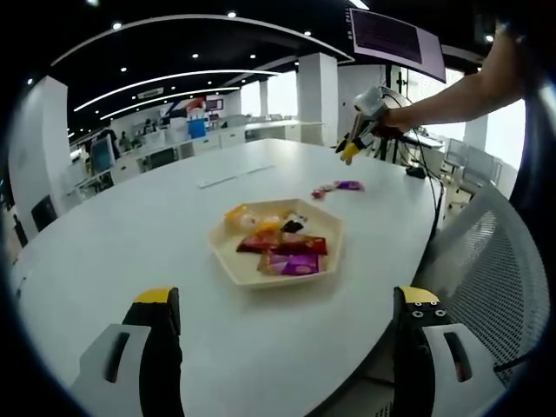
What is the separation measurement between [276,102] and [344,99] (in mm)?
2265

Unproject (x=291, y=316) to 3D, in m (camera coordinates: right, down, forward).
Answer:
(0.007, 0.122, 0.187)

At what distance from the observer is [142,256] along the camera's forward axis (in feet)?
0.863

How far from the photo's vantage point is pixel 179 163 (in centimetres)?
87.7

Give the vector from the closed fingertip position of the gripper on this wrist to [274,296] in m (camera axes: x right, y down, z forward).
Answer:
(-0.011, 0.057, 0.088)

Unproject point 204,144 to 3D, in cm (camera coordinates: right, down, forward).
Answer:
(-107.0, -87.7, 216.0)

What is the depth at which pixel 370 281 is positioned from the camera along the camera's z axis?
221 millimetres

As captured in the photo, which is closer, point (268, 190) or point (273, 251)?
point (273, 251)

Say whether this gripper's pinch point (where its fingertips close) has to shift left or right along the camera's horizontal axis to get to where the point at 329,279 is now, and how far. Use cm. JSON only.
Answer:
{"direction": "right", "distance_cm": 6.3}

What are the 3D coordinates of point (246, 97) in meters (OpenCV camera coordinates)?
(-1.403, -4.074, 5.619)

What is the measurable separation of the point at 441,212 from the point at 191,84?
24.439ft

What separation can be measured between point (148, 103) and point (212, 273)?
7705 mm

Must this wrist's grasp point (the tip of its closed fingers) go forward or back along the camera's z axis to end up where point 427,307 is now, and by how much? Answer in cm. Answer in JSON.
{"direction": "back", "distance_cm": 5.7}

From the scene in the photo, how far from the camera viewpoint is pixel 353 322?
0.172 m

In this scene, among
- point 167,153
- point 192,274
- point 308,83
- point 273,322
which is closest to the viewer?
point 273,322

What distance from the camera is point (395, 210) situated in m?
0.381

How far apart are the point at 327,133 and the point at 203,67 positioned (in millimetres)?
4134

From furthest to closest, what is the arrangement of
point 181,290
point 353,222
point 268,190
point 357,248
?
point 268,190, point 353,222, point 357,248, point 181,290

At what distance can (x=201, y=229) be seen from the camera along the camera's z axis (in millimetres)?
341

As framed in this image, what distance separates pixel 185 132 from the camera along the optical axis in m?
2.070

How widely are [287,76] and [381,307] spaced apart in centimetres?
626.8

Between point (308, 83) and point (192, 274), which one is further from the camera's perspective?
point (308, 83)

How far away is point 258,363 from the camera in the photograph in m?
0.135

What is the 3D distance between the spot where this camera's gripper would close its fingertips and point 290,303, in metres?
0.101

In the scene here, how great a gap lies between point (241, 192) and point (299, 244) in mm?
284

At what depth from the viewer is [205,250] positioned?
0.289 meters

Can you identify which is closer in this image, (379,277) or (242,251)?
(379,277)
